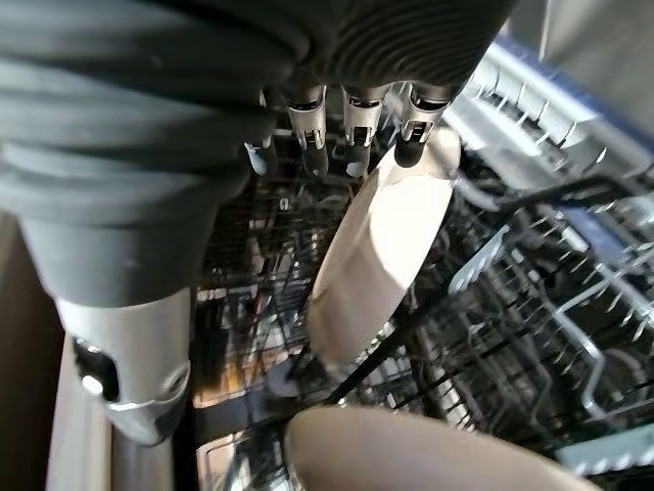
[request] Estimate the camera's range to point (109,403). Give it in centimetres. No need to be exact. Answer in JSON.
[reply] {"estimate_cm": 9}
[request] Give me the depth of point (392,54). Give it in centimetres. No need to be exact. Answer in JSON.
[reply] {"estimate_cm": 8}
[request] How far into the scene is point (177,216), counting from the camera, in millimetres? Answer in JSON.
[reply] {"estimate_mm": 64}
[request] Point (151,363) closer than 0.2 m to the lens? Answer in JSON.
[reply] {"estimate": true}
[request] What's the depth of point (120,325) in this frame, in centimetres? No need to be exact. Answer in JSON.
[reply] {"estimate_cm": 8}
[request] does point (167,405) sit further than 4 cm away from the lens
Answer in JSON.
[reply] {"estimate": true}
